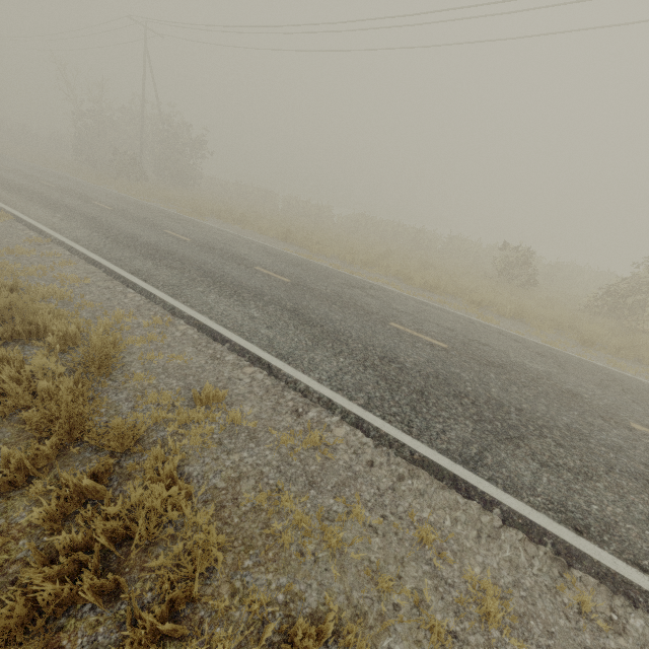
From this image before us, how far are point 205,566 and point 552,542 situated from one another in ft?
12.1

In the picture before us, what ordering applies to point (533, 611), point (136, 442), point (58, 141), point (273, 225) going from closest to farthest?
1. point (533, 611)
2. point (136, 442)
3. point (273, 225)
4. point (58, 141)

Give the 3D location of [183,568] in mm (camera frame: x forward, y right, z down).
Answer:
(2814, -1227, 2115)

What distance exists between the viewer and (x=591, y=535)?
3719 mm

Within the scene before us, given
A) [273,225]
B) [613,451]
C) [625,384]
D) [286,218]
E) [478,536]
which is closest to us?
[478,536]

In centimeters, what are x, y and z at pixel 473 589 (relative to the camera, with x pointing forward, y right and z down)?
(311, 142, 254)

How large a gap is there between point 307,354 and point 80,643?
4505 mm

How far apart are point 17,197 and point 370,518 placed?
60.7 feet

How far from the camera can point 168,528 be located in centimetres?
283

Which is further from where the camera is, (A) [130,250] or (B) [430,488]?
(A) [130,250]

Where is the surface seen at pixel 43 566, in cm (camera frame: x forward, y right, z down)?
(250, -217, 186)

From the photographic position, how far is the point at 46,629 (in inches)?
93.7

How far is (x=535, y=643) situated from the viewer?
2803 mm

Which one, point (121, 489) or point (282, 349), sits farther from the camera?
point (282, 349)

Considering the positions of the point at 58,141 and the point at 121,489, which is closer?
the point at 121,489

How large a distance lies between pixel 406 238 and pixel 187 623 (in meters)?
25.0

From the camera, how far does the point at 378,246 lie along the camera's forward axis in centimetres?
1934

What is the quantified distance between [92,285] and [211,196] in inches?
930

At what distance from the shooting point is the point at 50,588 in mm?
2318

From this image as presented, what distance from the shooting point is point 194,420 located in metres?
4.40

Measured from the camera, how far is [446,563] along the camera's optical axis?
10.8 feet
